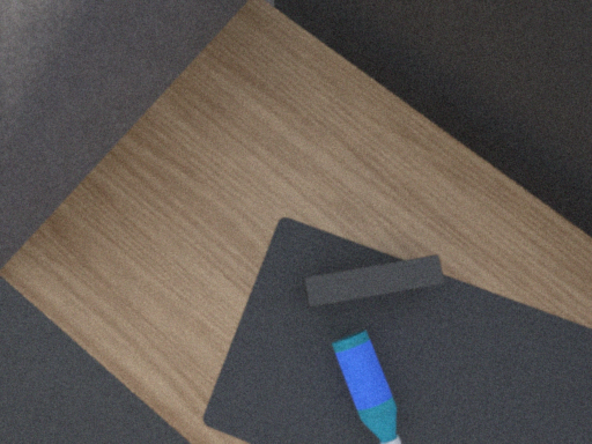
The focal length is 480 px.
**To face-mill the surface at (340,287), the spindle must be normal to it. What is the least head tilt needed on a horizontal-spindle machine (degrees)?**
roughly 90°

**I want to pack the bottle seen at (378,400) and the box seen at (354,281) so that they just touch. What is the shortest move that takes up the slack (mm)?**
roughly 49 mm

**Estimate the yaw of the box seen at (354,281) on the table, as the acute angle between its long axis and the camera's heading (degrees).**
roughly 78°

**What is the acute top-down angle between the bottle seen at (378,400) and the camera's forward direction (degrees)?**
roughly 23°

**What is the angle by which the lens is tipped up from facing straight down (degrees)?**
roughly 11°

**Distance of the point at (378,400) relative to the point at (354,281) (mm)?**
roughly 179 mm

